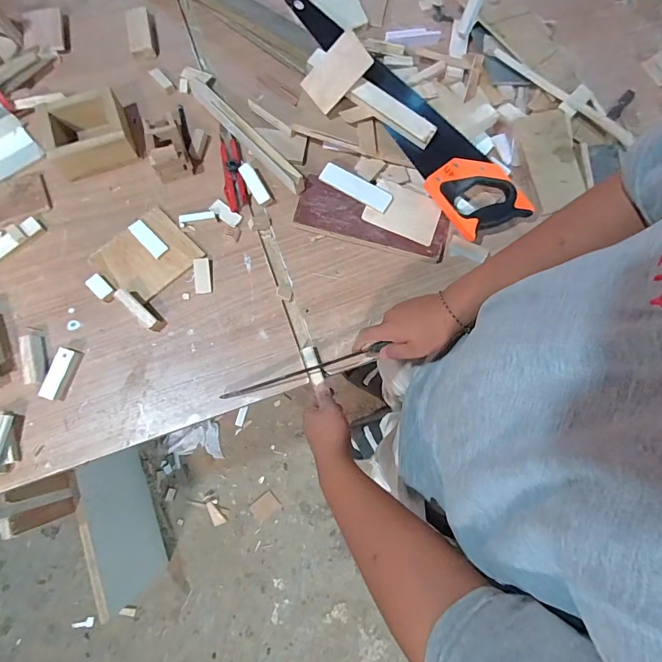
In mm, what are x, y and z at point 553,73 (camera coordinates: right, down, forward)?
(407, -470, 713)

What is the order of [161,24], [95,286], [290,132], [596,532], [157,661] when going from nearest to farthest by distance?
1. [596,532]
2. [95,286]
3. [290,132]
4. [161,24]
5. [157,661]

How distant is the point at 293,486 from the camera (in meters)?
1.254

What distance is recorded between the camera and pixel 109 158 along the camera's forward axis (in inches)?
25.52

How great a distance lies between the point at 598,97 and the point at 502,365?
708 millimetres

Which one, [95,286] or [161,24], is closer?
[95,286]

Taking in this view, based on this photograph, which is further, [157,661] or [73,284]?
[157,661]

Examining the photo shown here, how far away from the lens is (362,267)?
627mm

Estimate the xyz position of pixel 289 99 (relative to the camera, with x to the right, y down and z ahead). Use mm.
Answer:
(-71, -400, 676)

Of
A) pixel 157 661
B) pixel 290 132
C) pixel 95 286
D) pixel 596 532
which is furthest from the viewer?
pixel 157 661

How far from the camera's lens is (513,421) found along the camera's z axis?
27.5 cm

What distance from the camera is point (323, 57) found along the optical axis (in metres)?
0.609

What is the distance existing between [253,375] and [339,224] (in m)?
0.273

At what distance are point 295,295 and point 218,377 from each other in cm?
17.2

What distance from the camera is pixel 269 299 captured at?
61.4 centimetres

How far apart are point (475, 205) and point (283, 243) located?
0.323 meters

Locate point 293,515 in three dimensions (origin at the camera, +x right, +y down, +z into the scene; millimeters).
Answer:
(-119, 581, 1234)

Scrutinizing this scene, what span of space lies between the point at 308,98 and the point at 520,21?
459 millimetres

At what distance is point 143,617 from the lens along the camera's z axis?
3.764 ft

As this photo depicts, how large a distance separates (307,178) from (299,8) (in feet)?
0.975

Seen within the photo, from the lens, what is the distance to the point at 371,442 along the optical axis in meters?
1.222

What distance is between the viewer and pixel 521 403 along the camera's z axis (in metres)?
0.275

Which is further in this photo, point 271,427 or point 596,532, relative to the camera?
point 271,427
